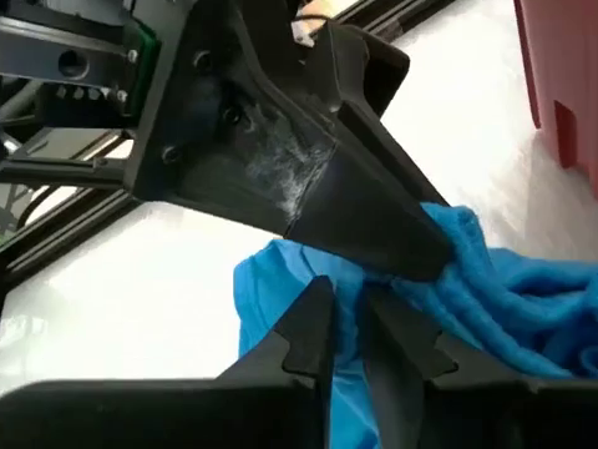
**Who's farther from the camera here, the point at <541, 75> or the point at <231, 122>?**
the point at <541, 75>

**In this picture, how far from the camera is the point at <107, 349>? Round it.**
35 centimetres

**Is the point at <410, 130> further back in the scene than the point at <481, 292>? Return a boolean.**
true

